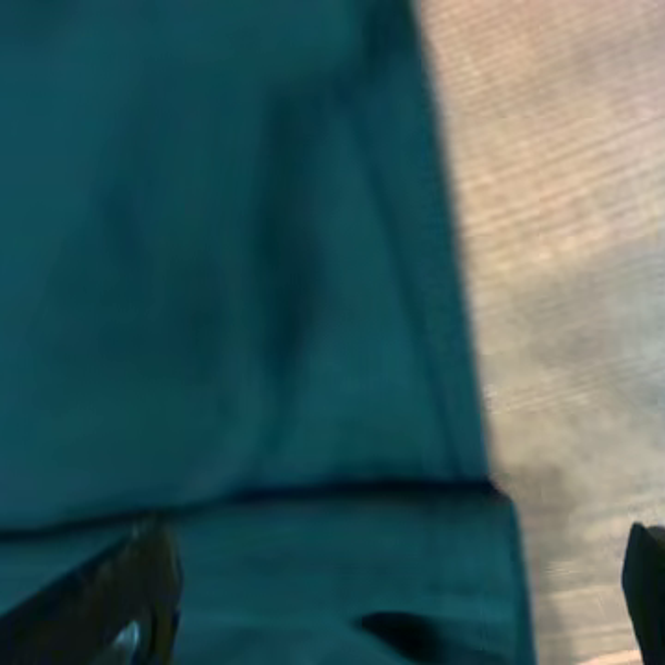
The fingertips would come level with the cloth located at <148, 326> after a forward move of 10.3 centimeters.
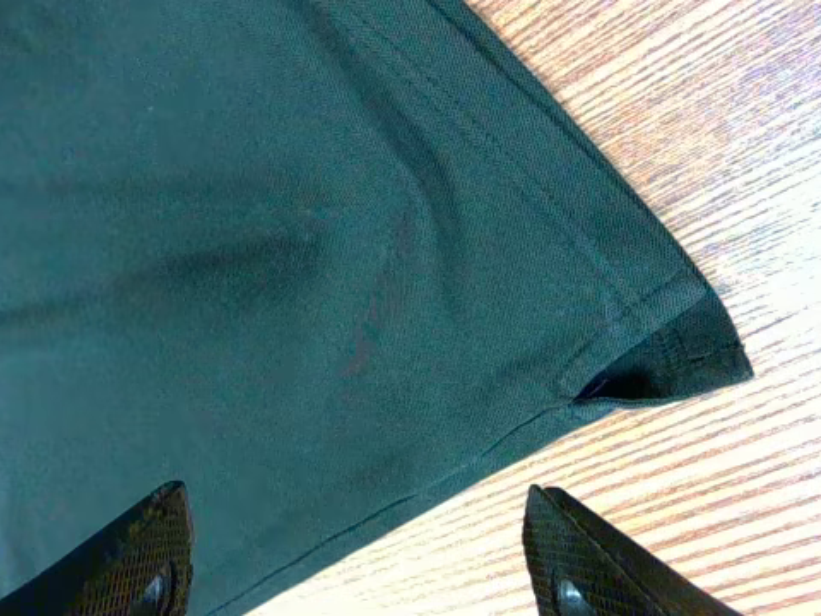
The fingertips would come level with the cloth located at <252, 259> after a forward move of 11.0 centimeters.
